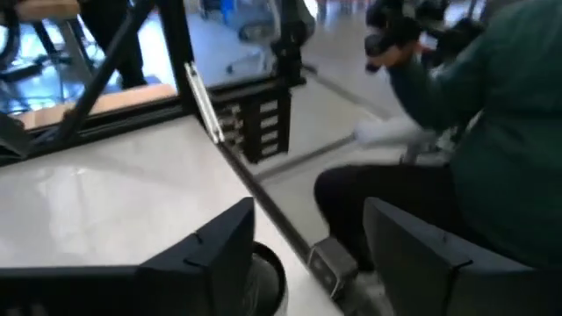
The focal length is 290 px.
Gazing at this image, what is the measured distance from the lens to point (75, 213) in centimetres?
36.2

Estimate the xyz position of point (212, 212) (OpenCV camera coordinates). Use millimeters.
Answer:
(-91, 67, 367)

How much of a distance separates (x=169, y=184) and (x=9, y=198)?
0.206 meters

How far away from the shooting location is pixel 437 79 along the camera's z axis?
1.561ft

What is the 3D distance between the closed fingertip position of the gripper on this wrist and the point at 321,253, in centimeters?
19.7

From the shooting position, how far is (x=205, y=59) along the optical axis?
255.6cm

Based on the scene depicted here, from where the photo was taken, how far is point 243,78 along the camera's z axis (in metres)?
0.604

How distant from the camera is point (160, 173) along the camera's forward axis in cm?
42.3

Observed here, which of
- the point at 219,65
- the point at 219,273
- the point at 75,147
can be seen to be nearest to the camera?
the point at 219,273

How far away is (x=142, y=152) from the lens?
0.458 meters

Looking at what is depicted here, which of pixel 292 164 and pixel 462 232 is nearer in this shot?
pixel 462 232

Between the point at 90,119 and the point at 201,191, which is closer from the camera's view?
the point at 201,191

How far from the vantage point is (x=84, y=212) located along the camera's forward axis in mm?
364

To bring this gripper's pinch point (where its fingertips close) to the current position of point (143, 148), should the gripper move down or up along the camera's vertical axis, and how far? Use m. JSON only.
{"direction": "up", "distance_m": 0.040}

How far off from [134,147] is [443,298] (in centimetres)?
49.6

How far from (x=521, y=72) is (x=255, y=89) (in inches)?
16.62

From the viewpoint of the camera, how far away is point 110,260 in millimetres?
315

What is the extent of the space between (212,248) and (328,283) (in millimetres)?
250

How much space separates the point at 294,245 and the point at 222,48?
9.169ft

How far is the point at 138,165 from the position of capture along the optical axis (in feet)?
1.425

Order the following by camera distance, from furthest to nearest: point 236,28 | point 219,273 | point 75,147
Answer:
point 236,28 → point 75,147 → point 219,273

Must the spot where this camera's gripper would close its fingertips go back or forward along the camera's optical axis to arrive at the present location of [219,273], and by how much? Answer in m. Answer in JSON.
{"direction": "back", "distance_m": 0.043}

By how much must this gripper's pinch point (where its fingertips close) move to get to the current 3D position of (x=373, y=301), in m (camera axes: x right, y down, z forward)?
(0.078, 0.118, 0.167)

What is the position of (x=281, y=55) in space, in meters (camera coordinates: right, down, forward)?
(-0.004, -0.210, 0.564)

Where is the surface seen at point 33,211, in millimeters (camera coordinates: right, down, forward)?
(-322, 64, 363)

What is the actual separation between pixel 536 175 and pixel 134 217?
516 millimetres

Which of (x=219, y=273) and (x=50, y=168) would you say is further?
(x=50, y=168)
